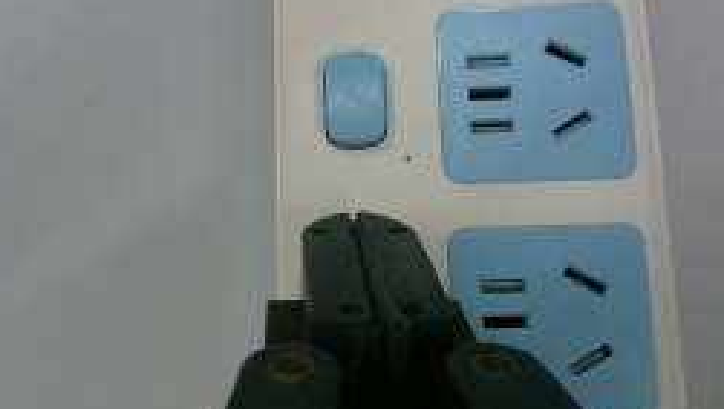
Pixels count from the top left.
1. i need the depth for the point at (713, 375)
roughly 14.3cm
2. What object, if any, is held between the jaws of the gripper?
No object is visible between the gripper's jaws.
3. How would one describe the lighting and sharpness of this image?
Dim lighting, slightly soft focus.
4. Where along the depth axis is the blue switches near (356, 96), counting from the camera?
roughly 12.1cm
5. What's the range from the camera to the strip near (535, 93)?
roughly 12.2cm
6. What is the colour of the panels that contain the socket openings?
The socket panels are light blue.
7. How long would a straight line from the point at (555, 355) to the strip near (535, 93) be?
roughly 4.9cm
